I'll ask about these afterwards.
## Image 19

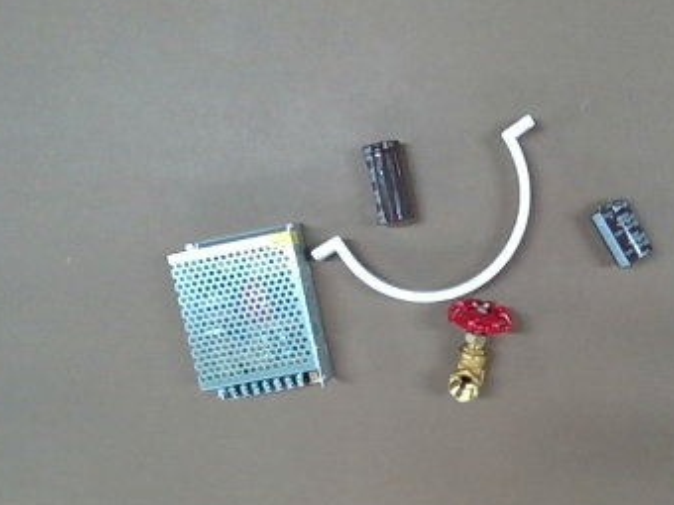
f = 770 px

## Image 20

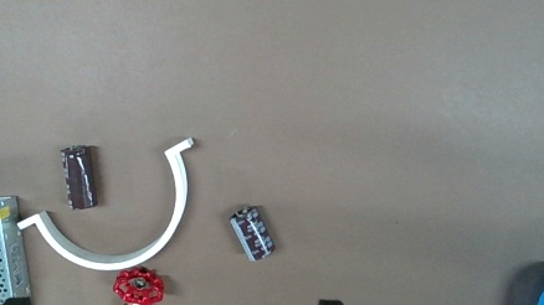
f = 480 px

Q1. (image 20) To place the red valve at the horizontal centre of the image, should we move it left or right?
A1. Right.

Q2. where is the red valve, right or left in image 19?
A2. Right.

